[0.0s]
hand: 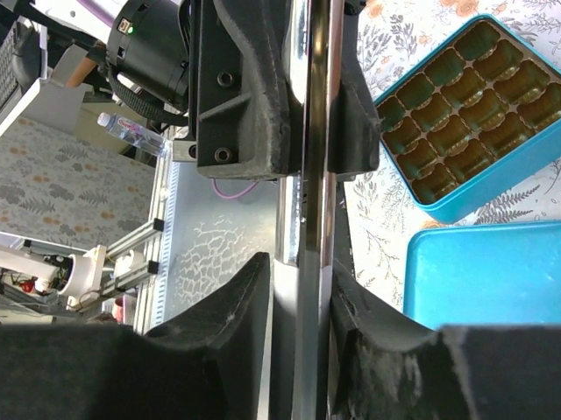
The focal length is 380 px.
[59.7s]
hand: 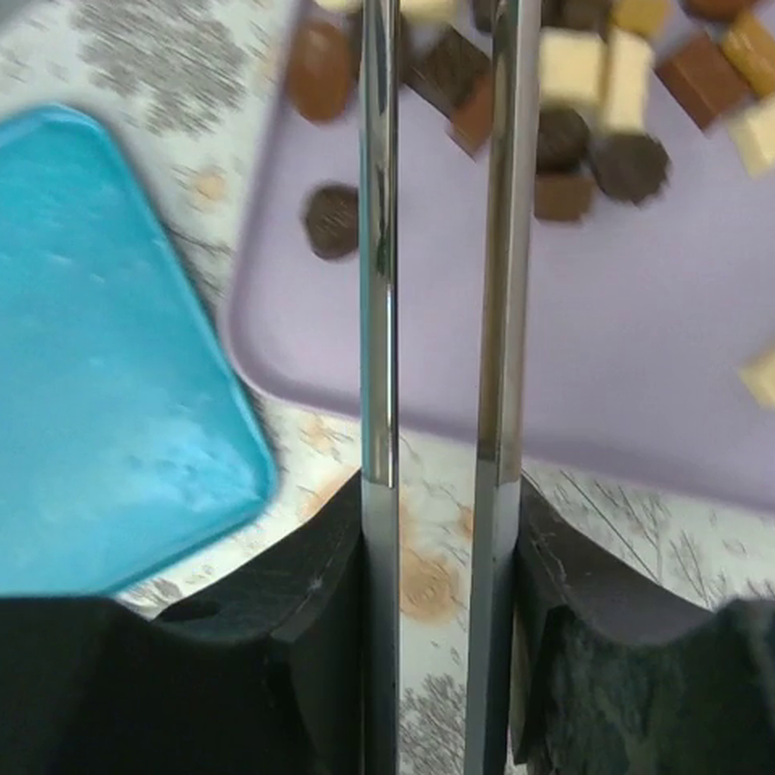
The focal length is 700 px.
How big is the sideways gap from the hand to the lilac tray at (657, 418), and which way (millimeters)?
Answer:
right 93
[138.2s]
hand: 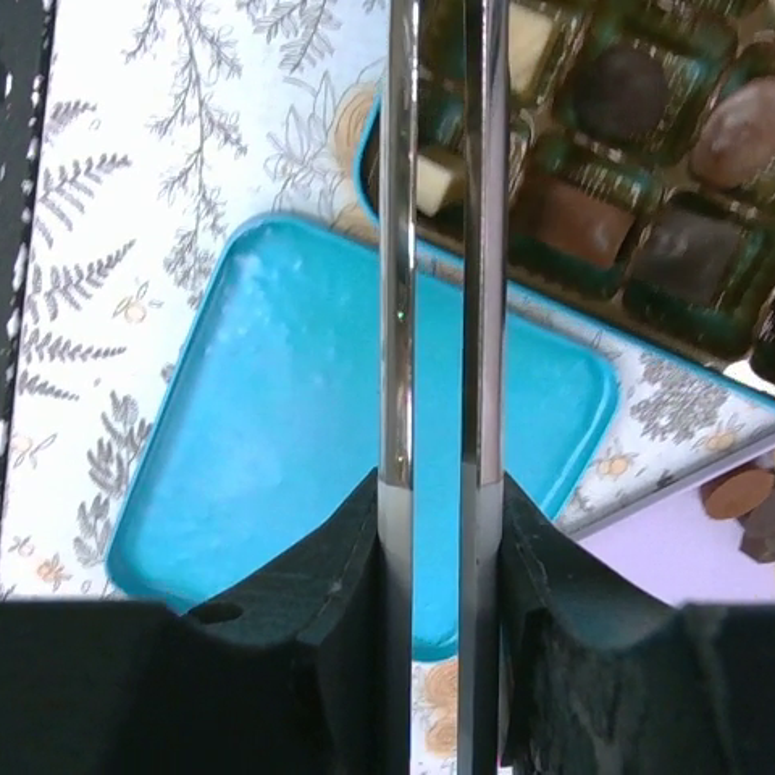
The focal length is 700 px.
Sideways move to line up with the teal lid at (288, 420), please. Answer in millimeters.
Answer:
left 66
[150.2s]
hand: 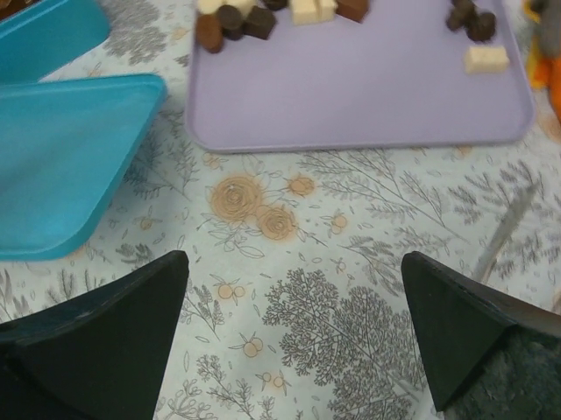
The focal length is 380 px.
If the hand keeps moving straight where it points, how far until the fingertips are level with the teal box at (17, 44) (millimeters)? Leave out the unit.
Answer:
240
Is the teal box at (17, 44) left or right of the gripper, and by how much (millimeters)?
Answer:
left 241
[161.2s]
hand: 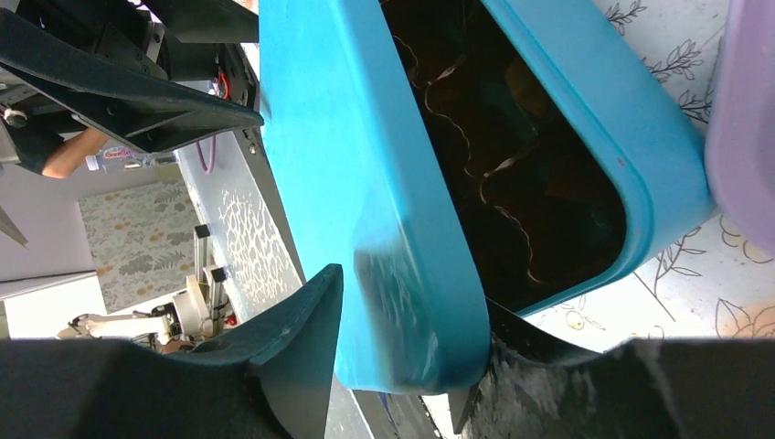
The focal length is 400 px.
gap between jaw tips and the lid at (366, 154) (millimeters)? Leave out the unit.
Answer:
57
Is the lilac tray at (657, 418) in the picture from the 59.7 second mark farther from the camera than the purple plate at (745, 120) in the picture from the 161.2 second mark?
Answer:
yes
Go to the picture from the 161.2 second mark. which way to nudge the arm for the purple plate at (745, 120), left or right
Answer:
right
